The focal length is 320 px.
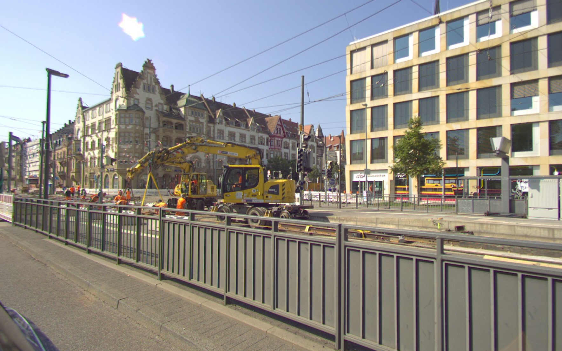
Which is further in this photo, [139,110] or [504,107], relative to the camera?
[139,110]

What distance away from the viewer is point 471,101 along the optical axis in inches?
1215

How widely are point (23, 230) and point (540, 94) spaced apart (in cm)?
3618

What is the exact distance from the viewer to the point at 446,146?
3237 centimetres

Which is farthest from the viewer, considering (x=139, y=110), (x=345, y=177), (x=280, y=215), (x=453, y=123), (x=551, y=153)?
(x=139, y=110)

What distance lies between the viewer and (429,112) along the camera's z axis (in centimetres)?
3341

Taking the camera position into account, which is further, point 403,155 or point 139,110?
point 139,110

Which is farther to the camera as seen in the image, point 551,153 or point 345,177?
point 345,177

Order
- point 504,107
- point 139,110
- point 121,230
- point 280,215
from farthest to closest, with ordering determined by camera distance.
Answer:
1. point 139,110
2. point 504,107
3. point 280,215
4. point 121,230

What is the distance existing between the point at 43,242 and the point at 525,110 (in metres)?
35.2

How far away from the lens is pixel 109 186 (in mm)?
62273

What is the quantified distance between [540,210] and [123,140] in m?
60.7

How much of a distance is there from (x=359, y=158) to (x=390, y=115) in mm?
6053

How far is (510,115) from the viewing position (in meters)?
28.8

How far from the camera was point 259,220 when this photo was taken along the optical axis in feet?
48.9

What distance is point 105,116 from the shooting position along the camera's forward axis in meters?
65.2

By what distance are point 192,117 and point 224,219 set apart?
5460 cm

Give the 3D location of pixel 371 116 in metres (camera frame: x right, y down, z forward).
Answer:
(10.95, -6.87, 38.11)

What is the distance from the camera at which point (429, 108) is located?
3364cm

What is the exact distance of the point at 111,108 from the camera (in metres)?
63.0

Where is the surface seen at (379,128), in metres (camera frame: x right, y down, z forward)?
(11.71, -5.37, 37.37)

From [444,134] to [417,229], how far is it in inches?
935

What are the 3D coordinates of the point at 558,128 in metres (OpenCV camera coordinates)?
(23.57, -3.86, 26.64)
